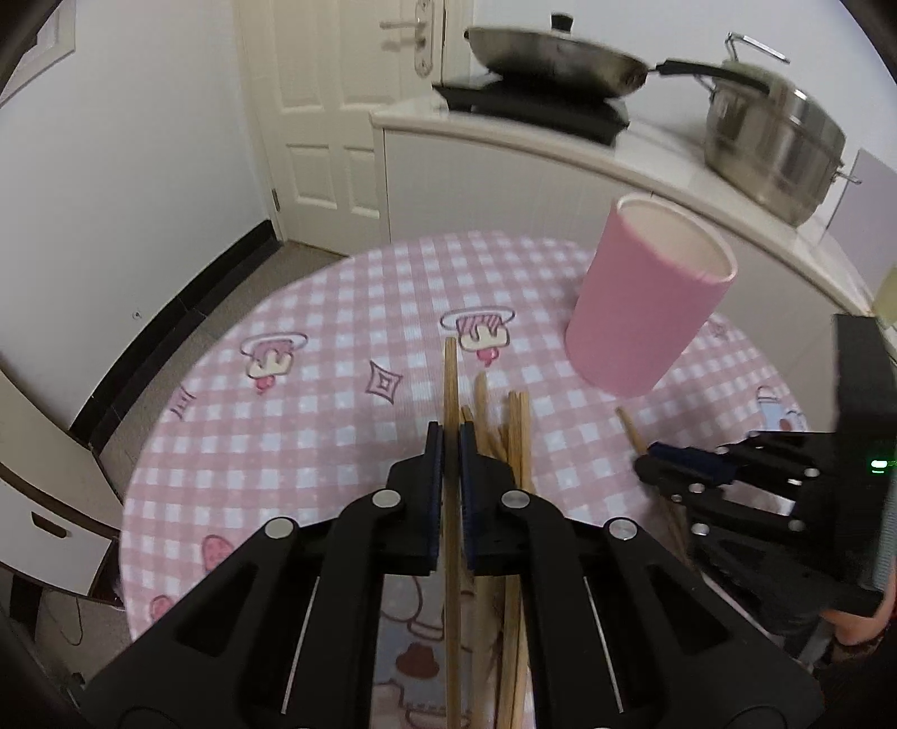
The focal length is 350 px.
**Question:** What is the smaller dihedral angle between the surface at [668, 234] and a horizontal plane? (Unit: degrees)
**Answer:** 69

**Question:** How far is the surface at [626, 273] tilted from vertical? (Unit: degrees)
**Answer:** 1

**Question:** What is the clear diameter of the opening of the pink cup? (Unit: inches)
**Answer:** 3.1

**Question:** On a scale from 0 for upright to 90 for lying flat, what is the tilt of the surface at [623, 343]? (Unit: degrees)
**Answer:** 2

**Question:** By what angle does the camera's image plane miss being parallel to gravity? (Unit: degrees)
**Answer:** 54

